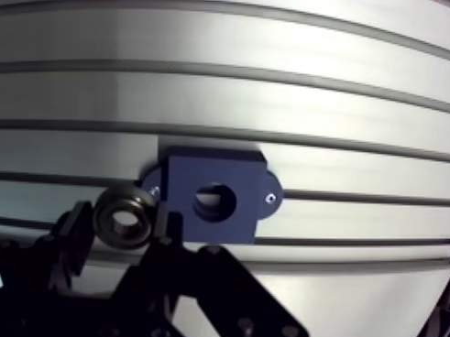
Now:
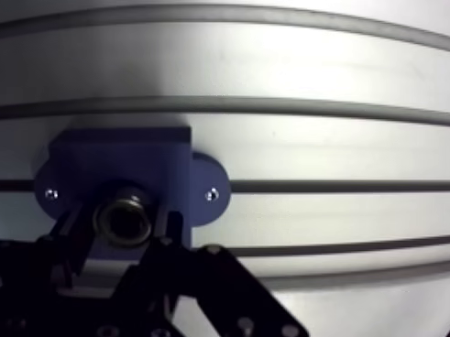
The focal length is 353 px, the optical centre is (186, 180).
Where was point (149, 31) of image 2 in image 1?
[243, 85]
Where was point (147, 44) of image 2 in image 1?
[240, 93]
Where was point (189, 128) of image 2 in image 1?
[260, 152]
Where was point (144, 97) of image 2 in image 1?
[232, 128]
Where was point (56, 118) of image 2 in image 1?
[167, 136]
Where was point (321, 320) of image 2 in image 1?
[332, 298]
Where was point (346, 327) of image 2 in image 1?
[350, 306]
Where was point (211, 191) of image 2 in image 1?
[270, 196]
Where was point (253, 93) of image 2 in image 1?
[303, 132]
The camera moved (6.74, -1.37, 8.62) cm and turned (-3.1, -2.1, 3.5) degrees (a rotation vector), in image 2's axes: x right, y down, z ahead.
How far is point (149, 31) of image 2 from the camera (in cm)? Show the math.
Same point in image 1: (243, 85)
Lens distortion: too large to triangulate
Depth ≈ 16.9 cm
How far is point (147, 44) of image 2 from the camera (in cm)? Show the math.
Same point in image 1: (240, 93)
Lens distortion: too large to triangulate
Depth ≈ 17.2 cm
